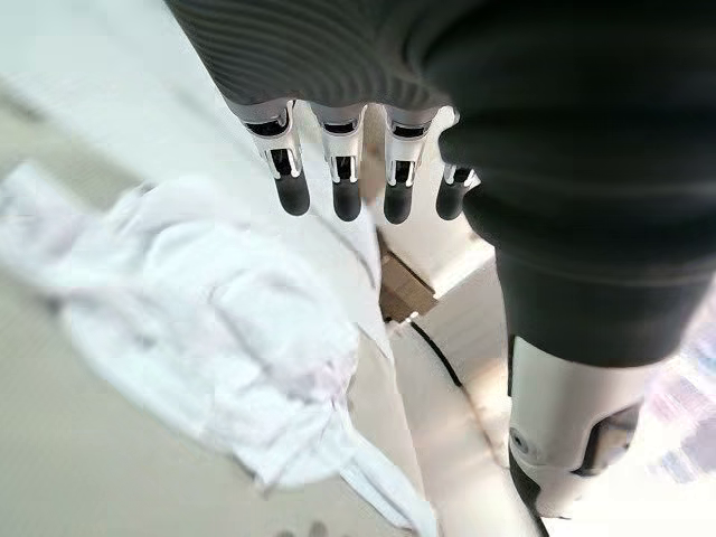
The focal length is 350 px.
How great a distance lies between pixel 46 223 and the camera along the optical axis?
0.696 ft

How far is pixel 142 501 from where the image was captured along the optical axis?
18.5cm

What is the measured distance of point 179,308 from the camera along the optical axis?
0.821ft

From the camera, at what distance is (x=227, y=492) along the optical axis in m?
0.221

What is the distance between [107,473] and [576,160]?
0.794 ft

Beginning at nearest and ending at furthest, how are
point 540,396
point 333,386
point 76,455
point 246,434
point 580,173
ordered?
point 580,173, point 540,396, point 76,455, point 246,434, point 333,386

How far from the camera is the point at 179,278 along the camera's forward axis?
0.255 meters

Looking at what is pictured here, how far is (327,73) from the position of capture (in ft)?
0.242

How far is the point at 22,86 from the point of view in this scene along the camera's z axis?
1.011 ft

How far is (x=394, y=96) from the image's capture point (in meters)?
0.081

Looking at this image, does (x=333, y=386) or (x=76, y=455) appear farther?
(x=333, y=386)

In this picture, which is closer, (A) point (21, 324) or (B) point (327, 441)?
(A) point (21, 324)

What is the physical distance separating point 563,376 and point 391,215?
125 millimetres

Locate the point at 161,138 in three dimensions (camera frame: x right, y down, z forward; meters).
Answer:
(-0.268, -0.192, 0.445)

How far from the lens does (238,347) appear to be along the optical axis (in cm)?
27.3

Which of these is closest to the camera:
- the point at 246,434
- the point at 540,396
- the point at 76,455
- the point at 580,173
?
the point at 580,173

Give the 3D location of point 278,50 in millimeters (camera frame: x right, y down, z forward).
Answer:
(-18, -47, 69)

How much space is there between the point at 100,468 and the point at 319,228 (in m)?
0.591

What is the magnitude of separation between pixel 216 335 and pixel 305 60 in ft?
0.761

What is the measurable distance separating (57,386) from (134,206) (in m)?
0.147

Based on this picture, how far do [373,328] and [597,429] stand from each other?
0.538m

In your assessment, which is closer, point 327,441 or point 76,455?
point 76,455

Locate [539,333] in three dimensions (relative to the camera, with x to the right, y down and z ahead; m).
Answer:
(0.030, 0.008, 0.062)
